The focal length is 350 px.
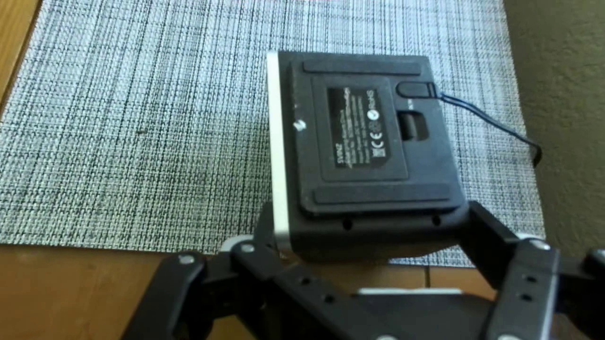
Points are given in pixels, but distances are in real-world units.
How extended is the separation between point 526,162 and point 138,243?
0.248m

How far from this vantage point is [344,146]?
0.147m

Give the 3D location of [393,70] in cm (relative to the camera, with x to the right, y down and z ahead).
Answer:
(4.2, -4.9, 16.5)

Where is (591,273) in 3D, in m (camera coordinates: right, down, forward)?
(0.087, 0.031, 0.106)

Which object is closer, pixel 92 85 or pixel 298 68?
pixel 298 68

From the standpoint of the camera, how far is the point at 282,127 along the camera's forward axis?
0.152m

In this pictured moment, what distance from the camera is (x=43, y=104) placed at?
201mm

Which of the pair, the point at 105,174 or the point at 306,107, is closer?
the point at 306,107

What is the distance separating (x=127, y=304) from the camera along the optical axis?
7.07 inches

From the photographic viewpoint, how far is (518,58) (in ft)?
0.878

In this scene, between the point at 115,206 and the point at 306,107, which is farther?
the point at 115,206

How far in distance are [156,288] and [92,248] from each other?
0.364 feet

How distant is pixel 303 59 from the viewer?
162 mm

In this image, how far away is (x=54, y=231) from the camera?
0.180 m

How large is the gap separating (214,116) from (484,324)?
0.180 metres

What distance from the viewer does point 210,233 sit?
0.631ft

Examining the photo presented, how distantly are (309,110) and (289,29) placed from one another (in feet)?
0.379

